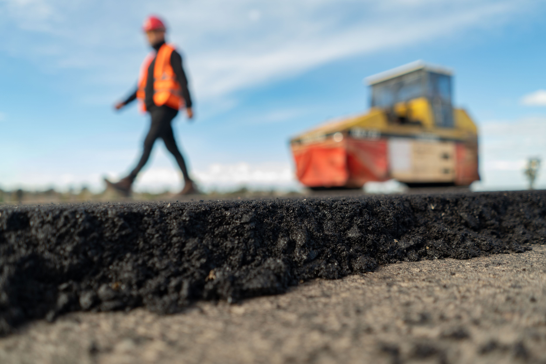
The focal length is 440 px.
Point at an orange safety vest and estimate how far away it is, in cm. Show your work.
Location: (161, 80)
Endpoints: (159, 48), (165, 104)
Apparent size = sqrt((165 - 159)^2 + (104 - 48)^2) = 56 px
True size ≈ 62.6 cm
Distance = focal length * true size / apparent size = 440 * 62.6 / 56 = 491.9 cm
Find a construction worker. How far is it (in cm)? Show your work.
Location: (160, 101)
Endpoints: (129, 194), (160, 19)
Apparent size = sqrt((160 - 129)^2 + (194 - 19)^2) = 178 px
True size ≈ 197.6 cm
Distance = focal length * true size / apparent size = 440 * 197.6 / 178 = 488.4 cm
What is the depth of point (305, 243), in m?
2.384
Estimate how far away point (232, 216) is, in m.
2.356
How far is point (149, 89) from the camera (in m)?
4.882
